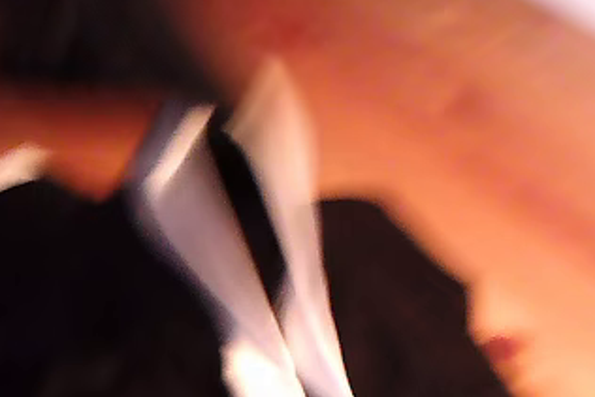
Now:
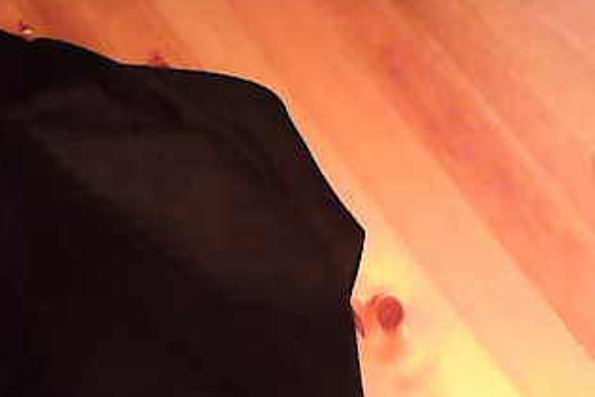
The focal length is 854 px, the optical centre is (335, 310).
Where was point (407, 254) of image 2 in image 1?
[513, 304]
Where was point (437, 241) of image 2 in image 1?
[536, 290]
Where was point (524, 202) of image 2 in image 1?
out of view
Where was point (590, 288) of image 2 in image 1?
out of view
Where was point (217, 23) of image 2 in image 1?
[328, 171]
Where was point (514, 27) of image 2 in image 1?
[567, 120]
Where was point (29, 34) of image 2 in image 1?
hidden
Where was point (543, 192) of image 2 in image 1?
out of view
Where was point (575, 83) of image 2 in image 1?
out of view
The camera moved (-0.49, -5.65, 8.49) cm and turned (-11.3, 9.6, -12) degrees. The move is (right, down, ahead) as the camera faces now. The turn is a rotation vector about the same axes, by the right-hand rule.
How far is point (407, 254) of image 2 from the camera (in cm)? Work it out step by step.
Match in image 1: (513, 304)
Lens distortion: small
With the camera's turn undone = (513, 304) rotated by (11.3, -9.6, 12) degrees = (385, 158)
Disparity in y = 158 - 254 = -96 px
Pixels from centre = 158 - 310 = -152 px
Depth = (focal length * move down - pixels from centre * move ahead) / disparity = (854 * (-5.65) - (-152) * 8.49) / (-96) = (-4825.1 - (-1290.48)) / (-96) = -3534.62 / (-96) = 36.8 cm
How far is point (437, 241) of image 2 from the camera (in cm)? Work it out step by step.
Match in image 1: (536, 290)
Lens distortion: small
With the camera's turn undone = (536, 290) rotated by (11.3, -9.6, 12) degrees = (410, 150)
Disparity in y = 150 - 241 = -91 px
Pixels from centre = 150 - 310 = -160 px
Depth = (focal length * move down - pixels from centre * move ahead) / disparity = (854 * (-5.65) - (-160) * 8.49) / (-91) = (-4825.1 - (-1358.4)) / (-91) = -3466.7 / (-91) = 38.1 cm
